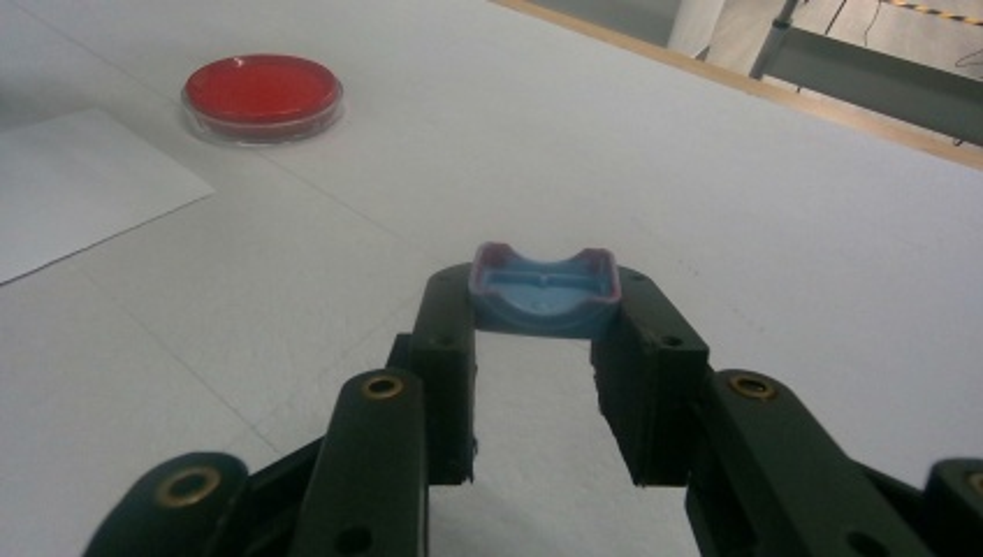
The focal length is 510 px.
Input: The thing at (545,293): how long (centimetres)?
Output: Roughly 2.4 cm.
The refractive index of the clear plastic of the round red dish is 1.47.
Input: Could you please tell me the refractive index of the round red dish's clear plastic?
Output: The refractive index of the dish's clear plastic is 1.47.
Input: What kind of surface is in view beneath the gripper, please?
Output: A white tabletop
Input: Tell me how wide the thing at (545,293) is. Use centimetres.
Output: Roughly 1.2 cm.
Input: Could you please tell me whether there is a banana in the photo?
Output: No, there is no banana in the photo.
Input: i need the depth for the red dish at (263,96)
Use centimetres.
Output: It's 26.0 cm away.
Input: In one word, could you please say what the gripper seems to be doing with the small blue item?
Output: Holding
